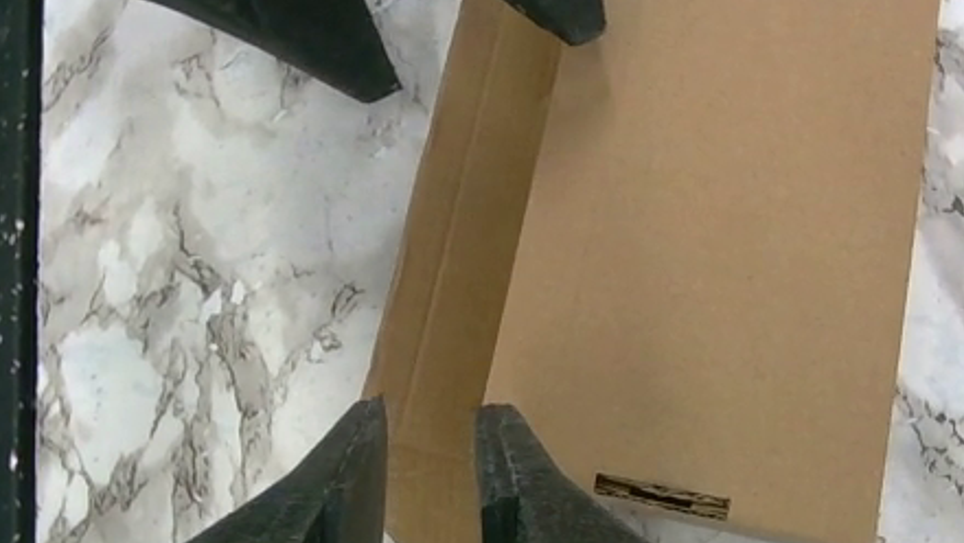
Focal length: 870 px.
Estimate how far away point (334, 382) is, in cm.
28.1
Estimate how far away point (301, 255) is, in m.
0.297
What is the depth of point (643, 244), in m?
0.211
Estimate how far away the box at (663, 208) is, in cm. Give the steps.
Physical span: about 13.0 cm
Edges: (420, 181), (910, 237)
Apparent span = sqrt((910 - 420)^2 + (237 - 181)^2) = 493 px
Distance from the camera = focal length * physical span / apparent span = 870 * 13.0 / 493 = 22.9 cm
